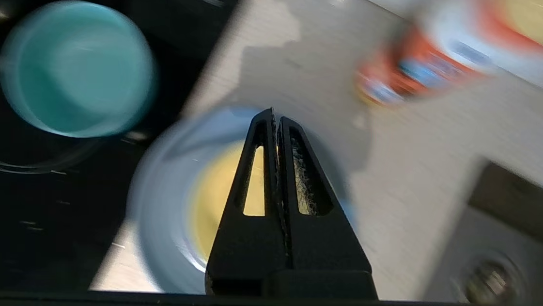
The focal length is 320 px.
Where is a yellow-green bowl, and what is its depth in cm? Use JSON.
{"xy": [217, 194], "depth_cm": 28.9}
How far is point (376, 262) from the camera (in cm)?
30.4
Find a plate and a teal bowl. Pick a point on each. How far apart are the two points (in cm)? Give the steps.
Plate: at (159, 199), depth: about 29.3 cm
Teal bowl: at (75, 68), depth: about 28.9 cm
Gap across the image: about 14.3 cm
Depth gap = 29.3 - 28.9 = 0.4 cm
Straight-line distance = sqrt(gap across the image^2 + depth gap^2) = sqrt(14.3^2 + 0.4^2) = 14.3 cm
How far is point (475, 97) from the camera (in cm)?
31.7
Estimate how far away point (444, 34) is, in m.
0.200
